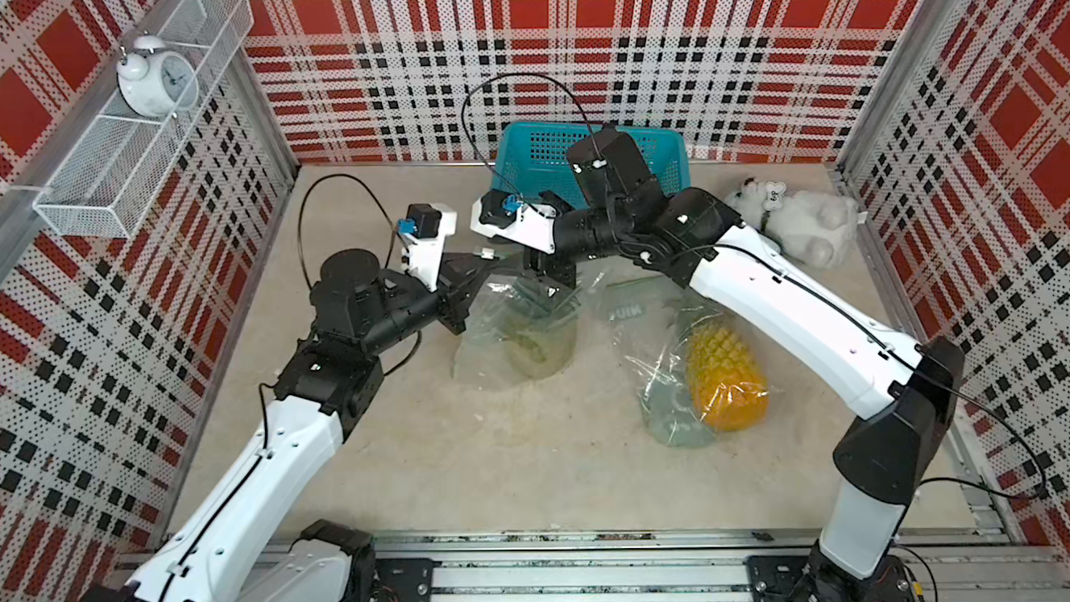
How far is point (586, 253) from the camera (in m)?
0.618
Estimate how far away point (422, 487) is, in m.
0.837
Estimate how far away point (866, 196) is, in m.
1.231
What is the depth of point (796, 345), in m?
0.490
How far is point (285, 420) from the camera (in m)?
0.521
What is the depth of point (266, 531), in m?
0.466
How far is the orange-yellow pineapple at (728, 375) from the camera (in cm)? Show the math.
Physical span ≈ 16.2 cm
Edges: (710, 320), (746, 430)
Span in the image = √((746 - 710)² + (430 - 320)²) = 116 px
Focal length ≈ 590 px
Distance from the camera = focal length · physical span / span in the image = 590 · 16.2 / 116 = 82.4 cm
